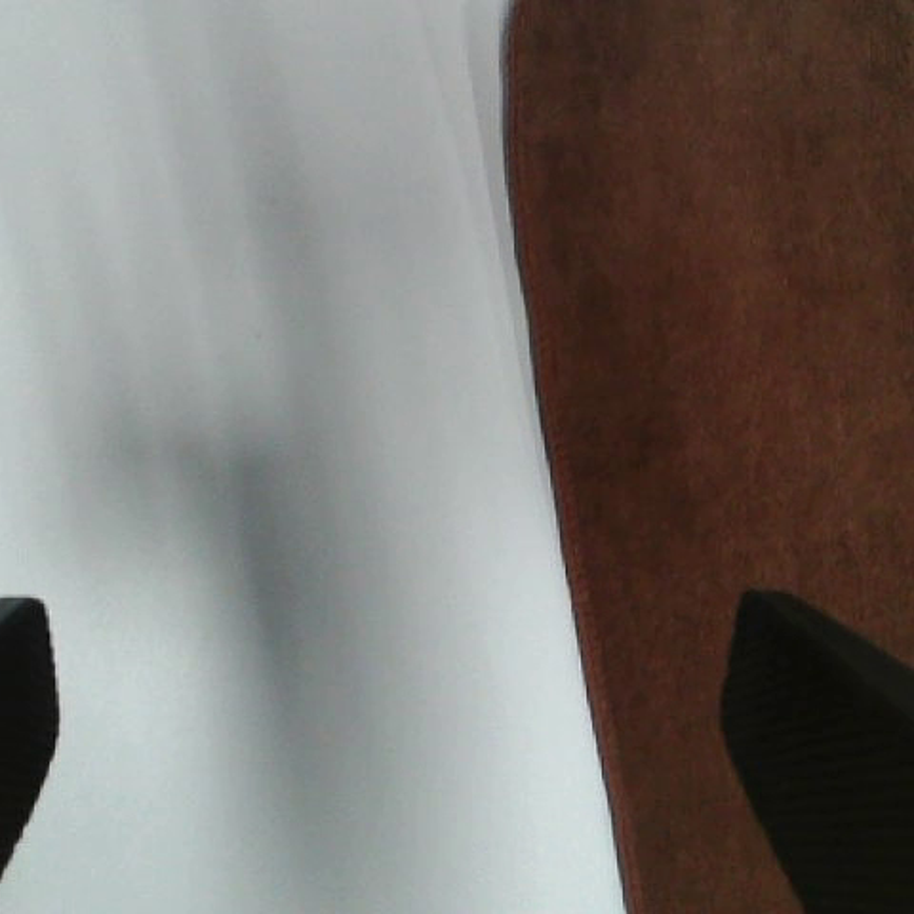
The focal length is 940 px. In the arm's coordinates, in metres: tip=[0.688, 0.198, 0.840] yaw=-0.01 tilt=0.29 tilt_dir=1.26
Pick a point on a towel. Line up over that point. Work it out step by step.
Towel: at (779, 343)
Spot straight below the gripper: (343, 505)
Error right in the image ≈ 0.110 m
Error up in the image ≈ 0.041 m
Image right, in the arm's axes = (cos(yaw), sin(yaw)) = (cos(-0.01), sin(-0.01)) = (1.000, -0.010)
Image up, in the arm's axes = (-sin(yaw), cos(yaw)) = (0.010, 1.000)
Move = error right × image right + error up × image up = 0.110 × (1.000, -0.010) + 0.041 × (0.010, 1.000) = (0.110, 0.040) m
New position = tip + move = (0.688, 0.198) + (0.110, 0.040) = (0.798, 0.238) m
Distance to move = √(0.110² + 0.040²) = 0.117 m
Lined up before the move (within 0.02 m)? 0.117 ≥ 0.02, so no
